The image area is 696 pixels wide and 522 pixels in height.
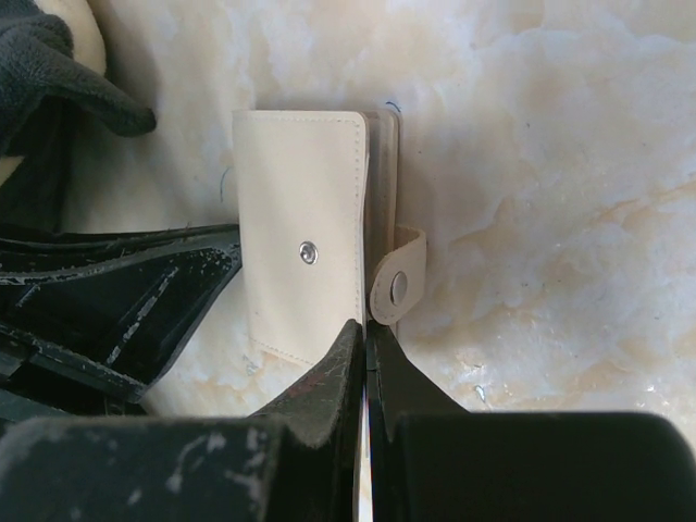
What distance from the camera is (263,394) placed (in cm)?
26.3

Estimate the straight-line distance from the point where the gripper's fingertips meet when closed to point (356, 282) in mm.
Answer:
24

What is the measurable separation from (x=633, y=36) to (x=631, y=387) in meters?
0.099

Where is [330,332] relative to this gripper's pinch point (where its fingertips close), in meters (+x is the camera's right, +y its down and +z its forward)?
(-0.014, 0.006, 0.037)

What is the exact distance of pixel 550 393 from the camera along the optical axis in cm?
15.3

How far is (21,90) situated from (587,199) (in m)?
0.212

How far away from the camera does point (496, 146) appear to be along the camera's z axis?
0.477ft

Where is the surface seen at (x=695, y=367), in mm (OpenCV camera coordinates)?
(97, 30, 123)

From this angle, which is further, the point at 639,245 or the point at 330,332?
the point at 330,332

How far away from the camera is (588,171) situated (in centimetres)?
12.9

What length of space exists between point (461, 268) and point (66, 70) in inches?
7.09

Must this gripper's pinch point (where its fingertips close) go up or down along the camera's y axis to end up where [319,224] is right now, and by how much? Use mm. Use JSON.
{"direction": "up", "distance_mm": 35}

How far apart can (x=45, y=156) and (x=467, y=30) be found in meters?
0.269

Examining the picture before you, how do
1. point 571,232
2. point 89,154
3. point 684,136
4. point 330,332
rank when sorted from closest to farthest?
1. point 684,136
2. point 571,232
3. point 330,332
4. point 89,154

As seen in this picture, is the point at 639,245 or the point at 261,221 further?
the point at 261,221

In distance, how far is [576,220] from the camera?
0.135 meters

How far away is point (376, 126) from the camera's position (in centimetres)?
16.3

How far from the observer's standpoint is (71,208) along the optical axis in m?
0.365

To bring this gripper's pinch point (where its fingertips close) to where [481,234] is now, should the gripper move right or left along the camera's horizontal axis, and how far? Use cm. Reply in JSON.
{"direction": "right", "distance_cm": 3.8}

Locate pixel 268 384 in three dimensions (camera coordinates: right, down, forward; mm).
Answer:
(-43, 67, 258)

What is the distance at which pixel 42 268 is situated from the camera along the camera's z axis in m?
0.180

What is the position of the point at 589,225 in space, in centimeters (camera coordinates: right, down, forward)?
(7.1, -1.0, 13.3)

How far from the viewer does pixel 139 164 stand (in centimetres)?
28.6

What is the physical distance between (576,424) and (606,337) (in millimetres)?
123

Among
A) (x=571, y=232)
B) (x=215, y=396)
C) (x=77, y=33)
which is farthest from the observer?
(x=215, y=396)

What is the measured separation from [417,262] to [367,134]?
4.7 cm

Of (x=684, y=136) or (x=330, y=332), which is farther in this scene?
(x=330, y=332)
